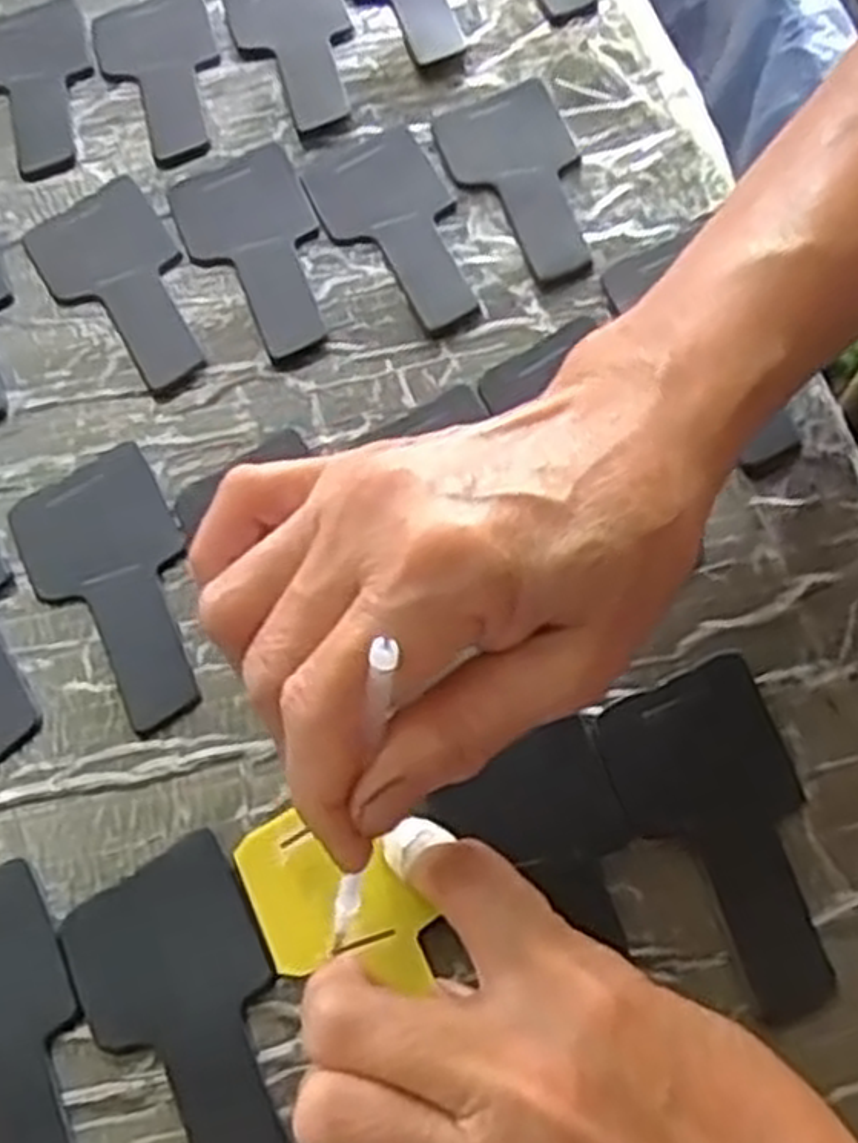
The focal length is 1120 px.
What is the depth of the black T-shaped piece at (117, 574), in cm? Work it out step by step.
Edge pixels: (67, 476), (185, 712)
Physical size ≈ 7.9 cm
Size in pixels = √((185 - 67)² + (712 - 476)²) = 264 px
Depth = focal length · physical size / size in pixels = 1120 · 7.9 / 264 = 33.5 cm
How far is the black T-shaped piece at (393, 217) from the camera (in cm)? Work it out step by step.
Edge pixels: (346, 144), (459, 325)
Physical size ≈ 7.5 cm
Size in pixels = √((459 - 346)² + (325 - 144)²) = 213 px
Depth = focal length · physical size / size in pixels = 1120 · 7.5 / 213 = 39.4 cm
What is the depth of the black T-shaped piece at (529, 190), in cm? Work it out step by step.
Edge pixels: (486, 99), (564, 281)
Physical size ≈ 7.1 cm
Size in pixels = √((564 - 486)² + (281 - 99)²) = 198 px
Depth = focal length · physical size / size in pixels = 1120 · 7.1 / 198 = 40.2 cm
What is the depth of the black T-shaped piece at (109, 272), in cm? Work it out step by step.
Edge pixels: (75, 204), (183, 383)
Physical size ≈ 7.3 cm
Size in pixels = √((183 - 75)² + (383 - 204)²) = 209 px
Depth = focal length · physical size / size in pixels = 1120 · 7.3 / 209 = 39.1 cm
